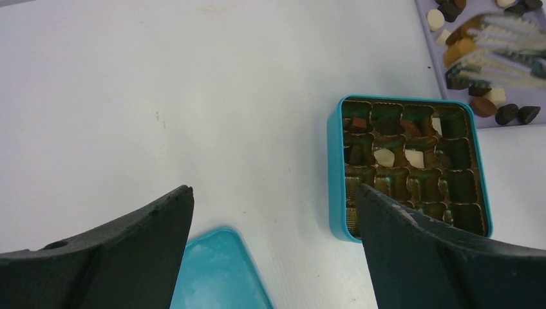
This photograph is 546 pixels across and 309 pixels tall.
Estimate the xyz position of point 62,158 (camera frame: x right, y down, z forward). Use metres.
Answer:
(-0.281, 0.004, 0.361)

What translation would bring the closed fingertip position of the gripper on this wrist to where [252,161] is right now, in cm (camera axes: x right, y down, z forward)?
(-3.2, -1.1, 23.2)

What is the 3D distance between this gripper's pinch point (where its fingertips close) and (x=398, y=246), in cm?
7.0

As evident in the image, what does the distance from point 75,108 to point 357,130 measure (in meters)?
0.386

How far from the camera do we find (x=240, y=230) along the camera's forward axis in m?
0.357

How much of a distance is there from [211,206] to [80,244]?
294 mm

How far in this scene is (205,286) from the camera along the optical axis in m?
0.335

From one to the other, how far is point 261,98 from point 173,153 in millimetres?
145

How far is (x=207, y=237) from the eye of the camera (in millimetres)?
349

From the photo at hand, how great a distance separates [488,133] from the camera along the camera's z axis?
0.421m

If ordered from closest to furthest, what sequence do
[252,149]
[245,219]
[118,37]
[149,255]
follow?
[149,255] < [245,219] < [252,149] < [118,37]

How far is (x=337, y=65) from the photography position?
1.404ft

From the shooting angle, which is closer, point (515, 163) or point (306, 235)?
point (306, 235)

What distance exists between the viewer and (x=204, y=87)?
1.317 ft

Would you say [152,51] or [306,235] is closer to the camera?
[306,235]

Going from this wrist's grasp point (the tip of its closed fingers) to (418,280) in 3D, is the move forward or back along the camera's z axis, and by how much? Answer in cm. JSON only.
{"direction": "back", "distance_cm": 6.6}

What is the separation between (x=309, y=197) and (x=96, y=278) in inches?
12.59

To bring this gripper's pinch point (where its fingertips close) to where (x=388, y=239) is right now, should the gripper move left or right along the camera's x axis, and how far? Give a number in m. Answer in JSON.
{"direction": "right", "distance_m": 0.044}

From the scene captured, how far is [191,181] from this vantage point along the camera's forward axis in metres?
0.367

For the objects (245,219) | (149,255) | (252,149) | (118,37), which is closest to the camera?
(149,255)

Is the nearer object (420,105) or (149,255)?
(149,255)

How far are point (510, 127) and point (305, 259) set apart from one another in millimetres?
370

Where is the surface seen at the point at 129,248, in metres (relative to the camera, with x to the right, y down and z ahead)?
(-0.045, 0.028, 0.084)

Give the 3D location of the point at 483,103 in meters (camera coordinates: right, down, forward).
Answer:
(0.308, -0.078, 0.412)

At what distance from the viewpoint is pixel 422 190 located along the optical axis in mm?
359

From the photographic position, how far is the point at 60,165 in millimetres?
358

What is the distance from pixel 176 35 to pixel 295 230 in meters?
0.335
